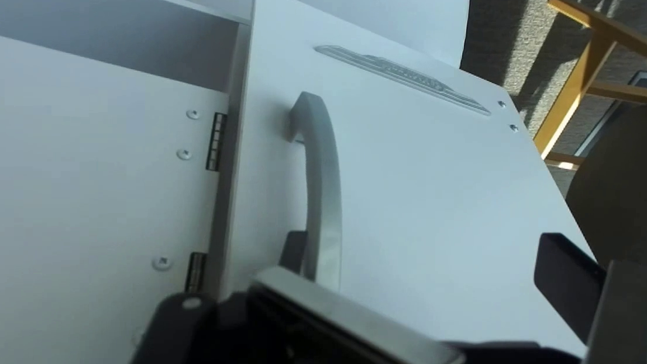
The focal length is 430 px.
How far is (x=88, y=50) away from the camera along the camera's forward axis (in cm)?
35.6

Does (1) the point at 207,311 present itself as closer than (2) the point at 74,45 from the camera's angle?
Yes

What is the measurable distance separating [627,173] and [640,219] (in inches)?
8.04

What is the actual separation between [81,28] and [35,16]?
0.03 m

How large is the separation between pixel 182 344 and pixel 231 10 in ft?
1.25

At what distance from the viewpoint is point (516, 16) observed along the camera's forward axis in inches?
48.28

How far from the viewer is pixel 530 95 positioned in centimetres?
145.3

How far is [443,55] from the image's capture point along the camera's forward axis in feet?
1.51

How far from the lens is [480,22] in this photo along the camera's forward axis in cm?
124.0

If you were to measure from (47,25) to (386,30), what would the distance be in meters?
0.29

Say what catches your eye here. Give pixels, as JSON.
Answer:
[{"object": "curved grey handle", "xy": [323, 185]}]

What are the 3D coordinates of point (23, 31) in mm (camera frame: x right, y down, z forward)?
(-229, -115, 341)

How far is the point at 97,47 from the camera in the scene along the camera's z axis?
35.3cm

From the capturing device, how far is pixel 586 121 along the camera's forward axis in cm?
157.4

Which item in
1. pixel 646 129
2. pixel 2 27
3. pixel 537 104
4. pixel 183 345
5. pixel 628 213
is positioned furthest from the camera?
pixel 537 104

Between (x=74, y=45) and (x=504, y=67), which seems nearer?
(x=74, y=45)

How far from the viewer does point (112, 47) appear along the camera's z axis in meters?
0.35

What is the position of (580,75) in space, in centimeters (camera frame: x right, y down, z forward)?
(72.8, -30.3, 118.8)
